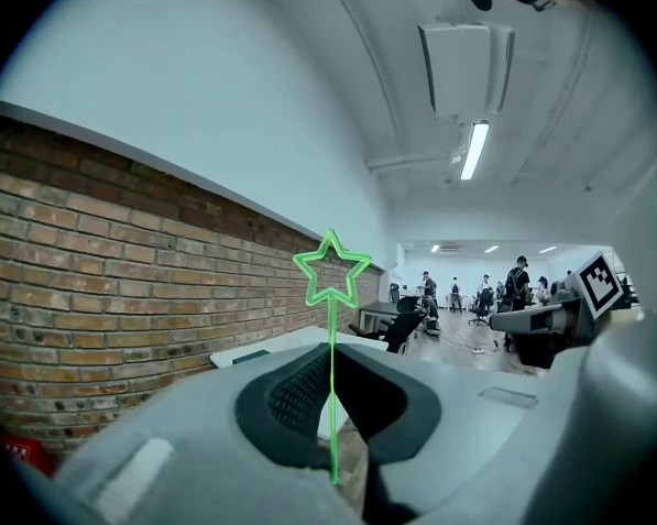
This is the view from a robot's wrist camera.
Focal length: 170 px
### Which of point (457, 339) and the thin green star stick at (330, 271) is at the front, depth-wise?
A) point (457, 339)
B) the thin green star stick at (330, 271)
B)

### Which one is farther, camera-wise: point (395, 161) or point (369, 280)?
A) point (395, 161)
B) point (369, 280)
B)

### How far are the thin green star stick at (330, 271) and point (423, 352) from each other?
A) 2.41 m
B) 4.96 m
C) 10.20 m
A)

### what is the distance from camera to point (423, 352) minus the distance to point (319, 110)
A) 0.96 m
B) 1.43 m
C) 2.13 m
B)

